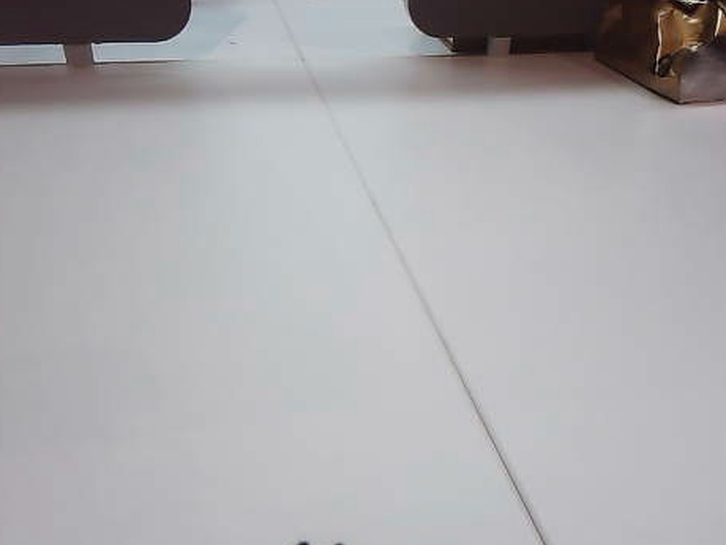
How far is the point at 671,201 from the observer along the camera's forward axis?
0.484 meters

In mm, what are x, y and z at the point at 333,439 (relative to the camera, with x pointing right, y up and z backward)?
(-12, -68, -290)

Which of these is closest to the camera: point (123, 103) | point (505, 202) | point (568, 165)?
point (505, 202)

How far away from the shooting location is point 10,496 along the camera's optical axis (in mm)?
263

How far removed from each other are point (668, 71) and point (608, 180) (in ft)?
0.709

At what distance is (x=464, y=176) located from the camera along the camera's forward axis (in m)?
0.506

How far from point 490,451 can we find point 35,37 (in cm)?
55.6

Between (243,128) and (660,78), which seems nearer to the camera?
(243,128)

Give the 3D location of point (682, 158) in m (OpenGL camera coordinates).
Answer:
(0.245, 0.087, -0.546)

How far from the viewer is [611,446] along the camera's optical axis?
0.292 m

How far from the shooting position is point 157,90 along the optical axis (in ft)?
2.037

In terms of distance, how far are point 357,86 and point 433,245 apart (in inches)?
11.02

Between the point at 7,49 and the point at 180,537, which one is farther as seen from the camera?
the point at 7,49

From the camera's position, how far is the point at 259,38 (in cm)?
76.6

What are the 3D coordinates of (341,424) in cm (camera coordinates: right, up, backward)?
(-0.9, -6.3, -29.8)

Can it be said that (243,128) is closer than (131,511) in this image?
No

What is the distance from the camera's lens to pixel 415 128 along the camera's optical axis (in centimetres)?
57.6

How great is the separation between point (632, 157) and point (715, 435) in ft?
0.976

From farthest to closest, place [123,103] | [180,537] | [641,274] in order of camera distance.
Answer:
1. [123,103]
2. [641,274]
3. [180,537]

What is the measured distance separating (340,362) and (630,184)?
0.286 meters

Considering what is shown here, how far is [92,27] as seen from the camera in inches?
25.33

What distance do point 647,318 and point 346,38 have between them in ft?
1.712

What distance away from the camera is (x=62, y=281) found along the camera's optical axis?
379 millimetres
